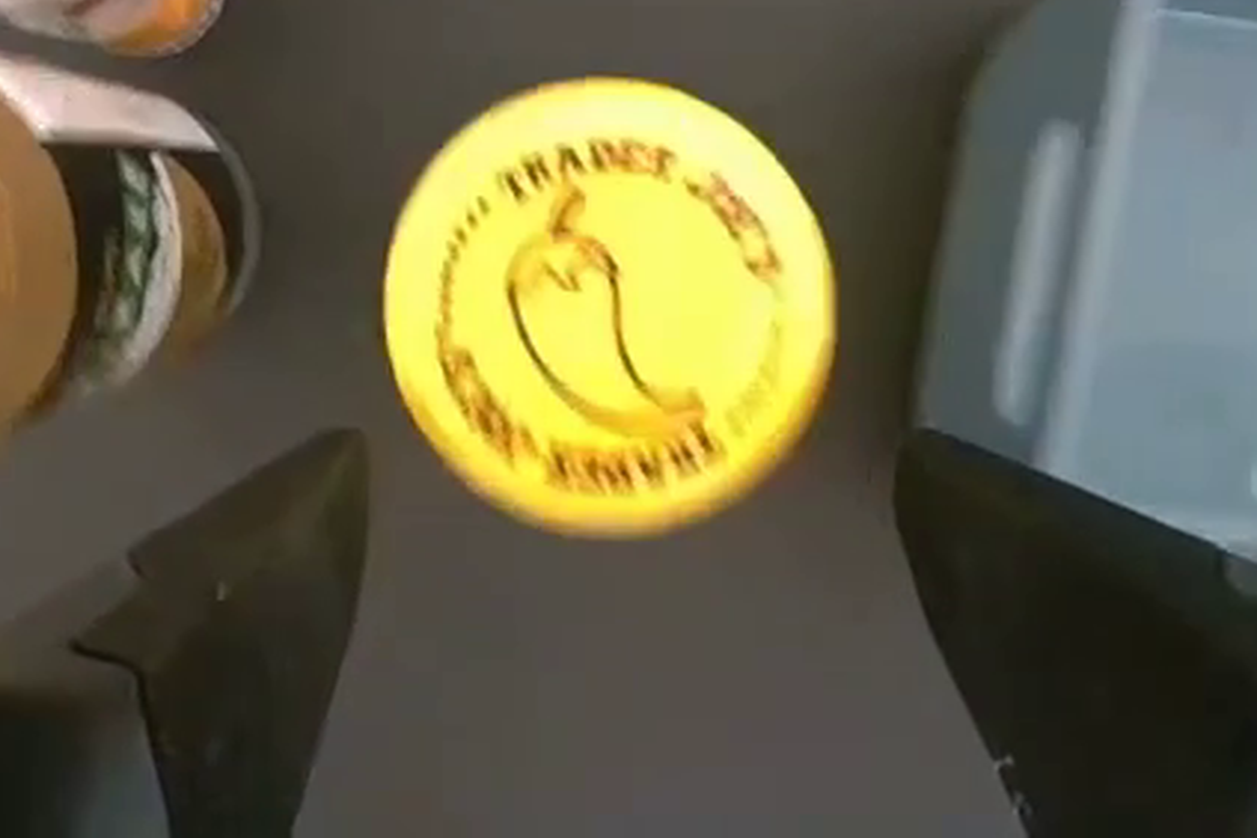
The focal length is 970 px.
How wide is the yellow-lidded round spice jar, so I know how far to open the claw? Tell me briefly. 4.9 cm, roughly.
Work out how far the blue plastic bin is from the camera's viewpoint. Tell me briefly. 21.1 cm from the camera.
